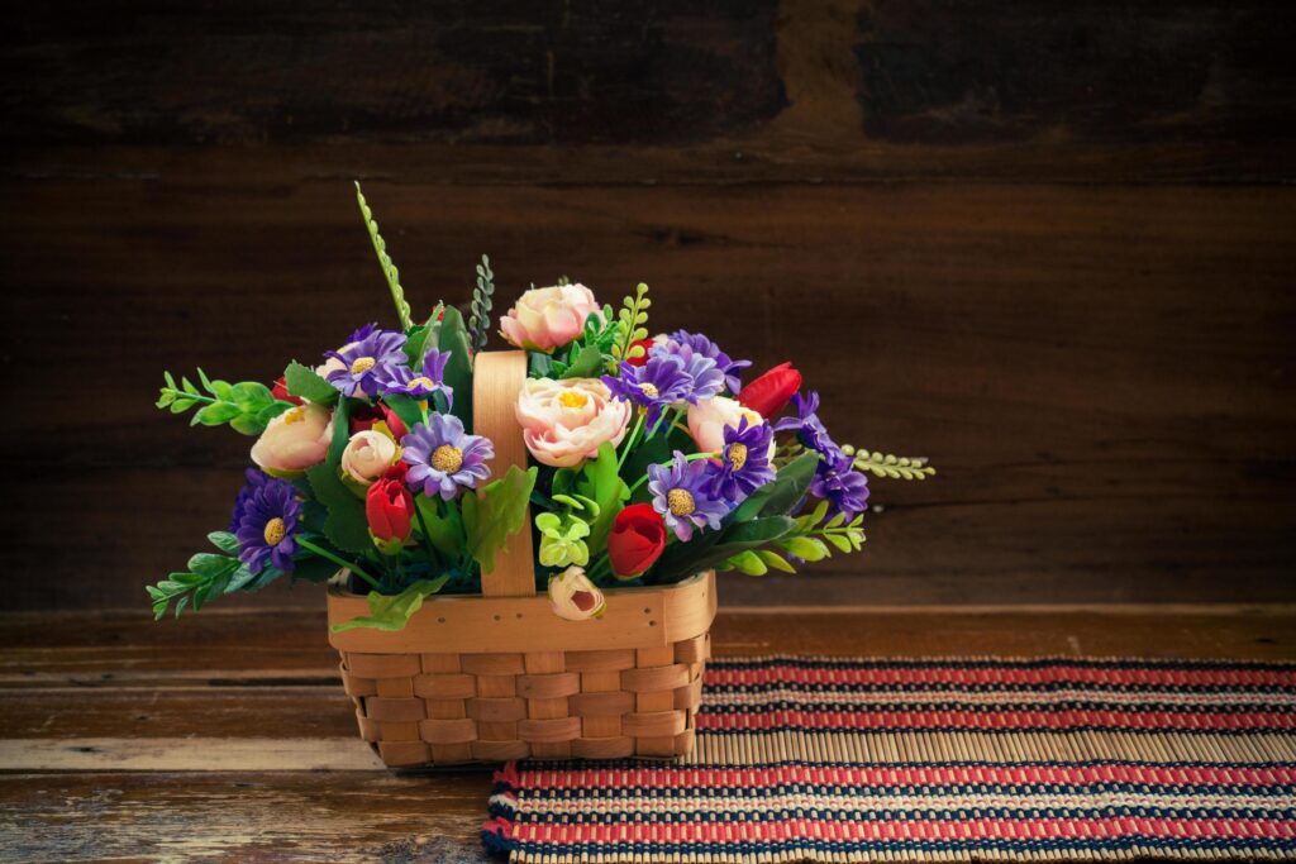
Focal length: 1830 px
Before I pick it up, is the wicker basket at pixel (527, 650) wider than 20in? No
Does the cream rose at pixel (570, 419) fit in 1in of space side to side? No
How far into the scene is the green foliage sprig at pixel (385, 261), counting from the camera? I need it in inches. Approx. 40.1in
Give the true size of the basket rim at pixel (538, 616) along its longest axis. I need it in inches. Approx. 8.4in
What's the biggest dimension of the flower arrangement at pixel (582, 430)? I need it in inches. Approx. 16.4in
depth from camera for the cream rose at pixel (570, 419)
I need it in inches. Approx. 37.8in
